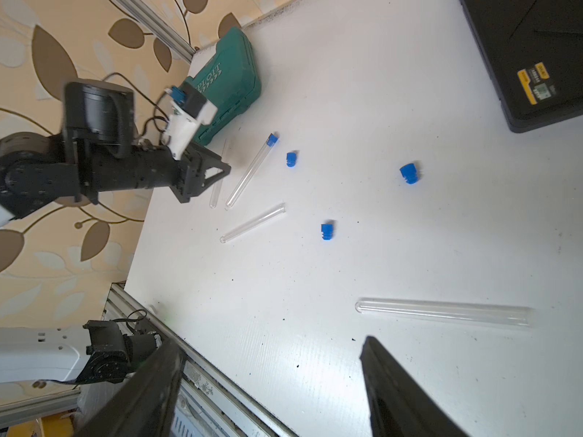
The forward offset of the blue stopper at pixel column 408, row 170 from the gripper's fingertips along the approach axis is 22.9 centimetres.
The forward offset of the tube at pixel column 279, row 210 from the gripper's fingertips along the approach axis is 31.3 centimetres.
The forward offset of the black case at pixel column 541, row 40 from the gripper's fingertips along the approach axis is 22.7 centimetres.
Getting the TCP in line with the black case takes 27.2 centimetres right and 12.4 centimetres up.
